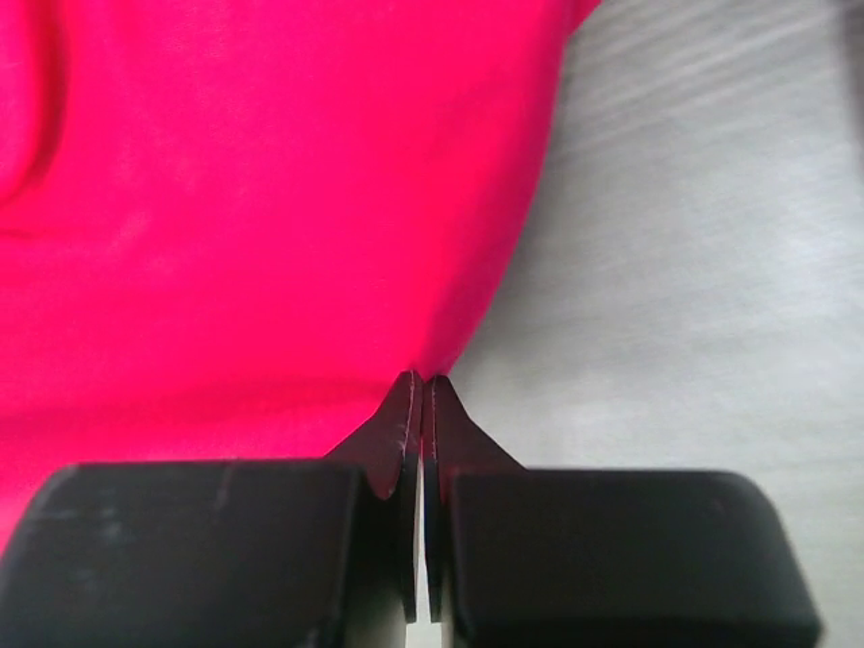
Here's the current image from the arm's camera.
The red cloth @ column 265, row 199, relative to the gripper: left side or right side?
left
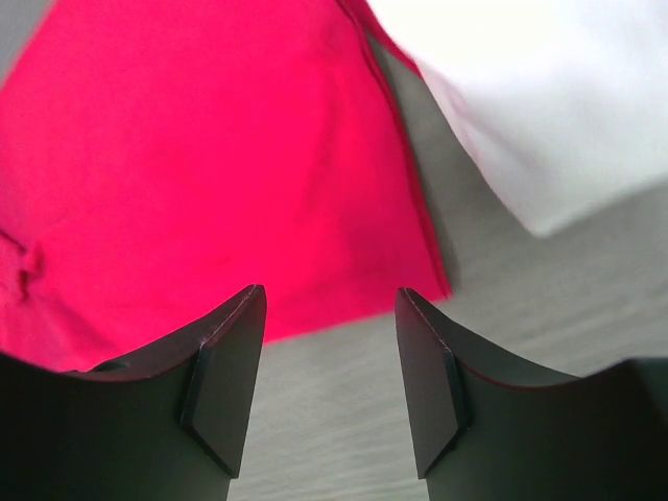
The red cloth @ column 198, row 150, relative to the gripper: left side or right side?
left
